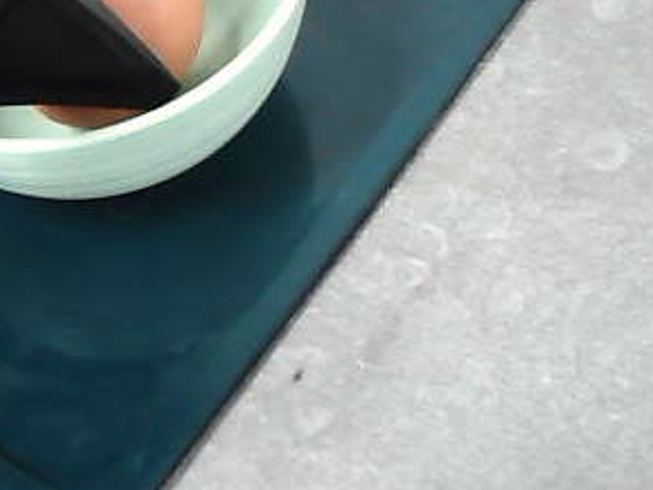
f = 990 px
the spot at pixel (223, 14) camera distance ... 12.3 inches
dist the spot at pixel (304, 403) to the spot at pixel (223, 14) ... 5.0 inches
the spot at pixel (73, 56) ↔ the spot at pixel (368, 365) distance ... 4.4 inches
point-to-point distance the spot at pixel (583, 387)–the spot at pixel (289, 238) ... 3.6 inches
